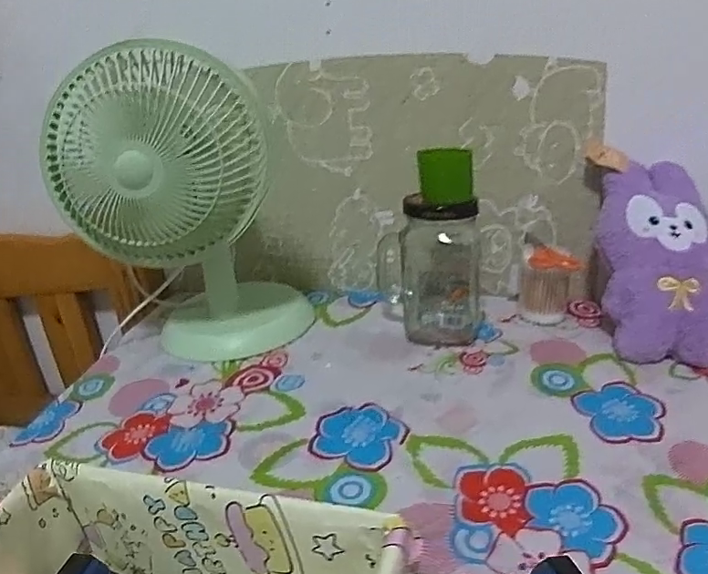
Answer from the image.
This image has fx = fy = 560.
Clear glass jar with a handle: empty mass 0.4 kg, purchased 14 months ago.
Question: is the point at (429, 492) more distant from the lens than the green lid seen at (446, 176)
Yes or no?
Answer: No

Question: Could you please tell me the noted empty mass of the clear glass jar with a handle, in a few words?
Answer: 0.4 kg

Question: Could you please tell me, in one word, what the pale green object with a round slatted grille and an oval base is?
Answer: Fan

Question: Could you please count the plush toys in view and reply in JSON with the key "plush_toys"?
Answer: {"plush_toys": 1}

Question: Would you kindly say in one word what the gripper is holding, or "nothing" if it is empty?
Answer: Nothing

